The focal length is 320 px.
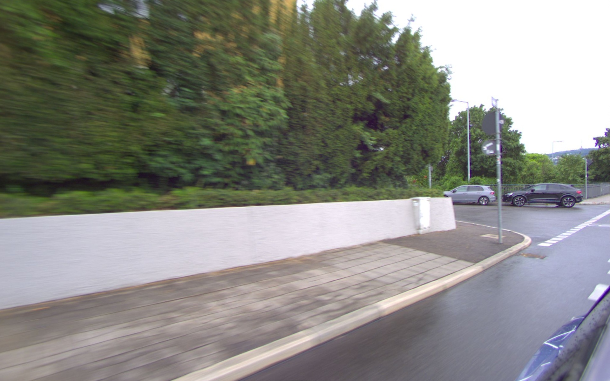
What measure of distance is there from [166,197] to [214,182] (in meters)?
1.14

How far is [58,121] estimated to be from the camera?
4155mm

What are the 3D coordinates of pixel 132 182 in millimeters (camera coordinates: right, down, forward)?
(-2861, -71, 5356)

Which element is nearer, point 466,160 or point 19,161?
point 19,161

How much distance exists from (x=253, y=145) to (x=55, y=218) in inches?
121

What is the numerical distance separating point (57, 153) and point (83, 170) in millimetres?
359

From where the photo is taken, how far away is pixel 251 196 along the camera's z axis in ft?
19.6

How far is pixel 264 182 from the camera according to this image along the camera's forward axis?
6458 mm

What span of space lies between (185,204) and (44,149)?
1.93 m

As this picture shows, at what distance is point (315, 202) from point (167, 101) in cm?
334

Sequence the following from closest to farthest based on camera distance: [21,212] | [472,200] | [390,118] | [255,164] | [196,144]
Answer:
[21,212], [196,144], [255,164], [390,118], [472,200]

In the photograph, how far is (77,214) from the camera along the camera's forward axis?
13.1 feet

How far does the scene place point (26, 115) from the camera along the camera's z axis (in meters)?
3.88

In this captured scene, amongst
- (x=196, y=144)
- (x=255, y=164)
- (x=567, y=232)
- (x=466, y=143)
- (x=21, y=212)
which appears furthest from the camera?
(x=466, y=143)

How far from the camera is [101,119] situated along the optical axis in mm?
4350

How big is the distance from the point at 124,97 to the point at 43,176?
4.66ft

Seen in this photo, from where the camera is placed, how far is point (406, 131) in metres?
8.93

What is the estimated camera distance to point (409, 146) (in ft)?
30.6

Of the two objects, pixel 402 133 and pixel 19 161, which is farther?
pixel 402 133

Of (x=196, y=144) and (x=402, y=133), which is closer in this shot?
(x=196, y=144)

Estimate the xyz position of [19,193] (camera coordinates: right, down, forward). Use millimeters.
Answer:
(-3636, 83, 4068)

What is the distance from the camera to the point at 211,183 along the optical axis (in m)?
6.15

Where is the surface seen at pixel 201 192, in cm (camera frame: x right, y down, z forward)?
(-168, 10, 532)
